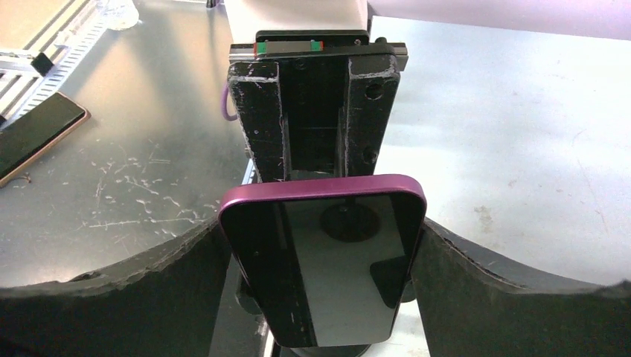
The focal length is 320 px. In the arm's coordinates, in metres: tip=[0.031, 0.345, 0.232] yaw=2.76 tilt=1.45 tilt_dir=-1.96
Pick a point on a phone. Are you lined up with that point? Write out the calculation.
Phone: pixel (321, 233)
Spot straight below the gripper: (320, 309)
Gap right in the image ≈ 0.002 m
Gap up in the image ≈ -0.019 m, ignoring height (the point only appears above the landing spot because of the viewpoint)
Image right, in the arm's axes = (cos(yaw), sin(yaw)) = (cos(2.76), sin(2.76)) = (-0.928, 0.372)
Image up, in the arm's axes = (-sin(yaw), cos(yaw)) = (-0.372, -0.928)
Move = gap right * image right + gap up * image up = 0.002 * (-0.928, 0.372) + (-0.019) * (-0.372, -0.928) = (0.005, 0.018) m
New position = tip + move = (0.031, 0.345) + (0.005, 0.018) = (0.036, 0.363) m
Distance to move = sqrt(0.005^2 + 0.018^2) = 0.019 m
Lined up (within 0.02 m)? 0.019 < 0.02, so yes
